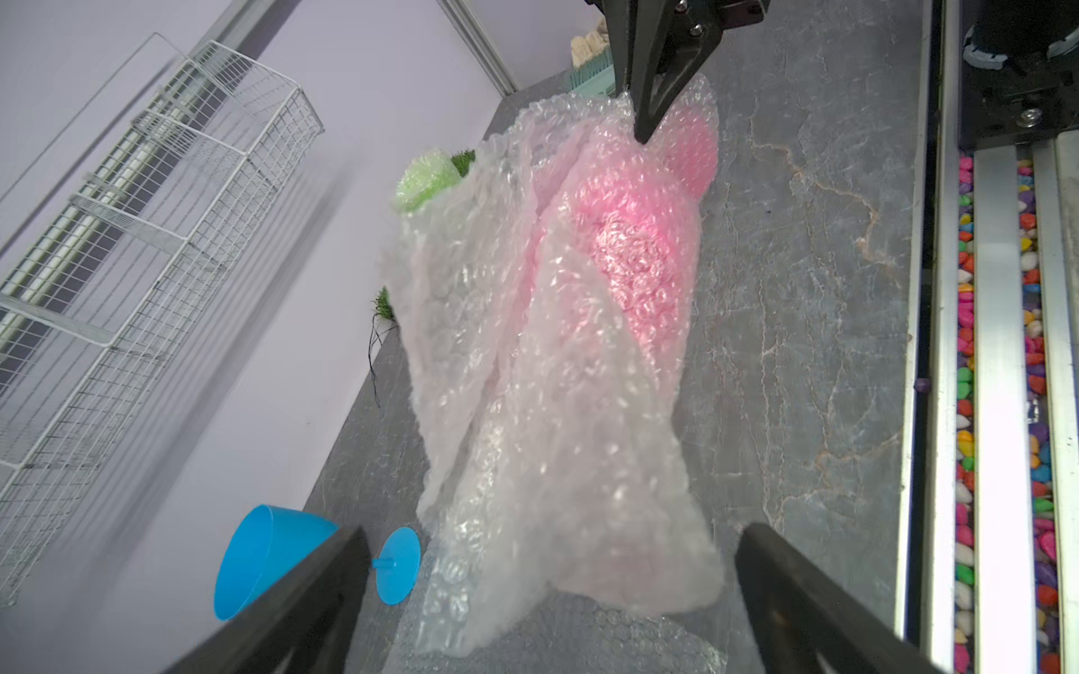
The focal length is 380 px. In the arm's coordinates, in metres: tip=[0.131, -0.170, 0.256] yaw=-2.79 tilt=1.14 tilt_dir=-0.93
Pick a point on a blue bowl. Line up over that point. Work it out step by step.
Blue bowl: pixel (279, 534)
Spot straight below the gripper: (732, 582)
Gap right in the picture ≈ -0.333 m
Gap up in the picture ≈ 0.037 m
Picture right, in the arm's axes = (cos(yaw), sin(yaw)) = (cos(-2.79), sin(-2.79)) = (-0.939, -0.344)
Picture up, in the arm's axes = (-sin(yaw), cos(yaw)) = (0.344, -0.939)
Move = gap right × picture right + gap up × picture up = -0.333 × (-0.939, -0.344) + 0.037 × (0.344, -0.939) = (0.325, 0.080) m
Target = tip + move = (0.131, -0.170) + (0.325, 0.080) = (0.456, -0.090) m
Distance to move = √(0.325² + 0.080²) = 0.335 m
Lined up to begin with (within 0.02 m)? 0.335 ≥ 0.02, so no
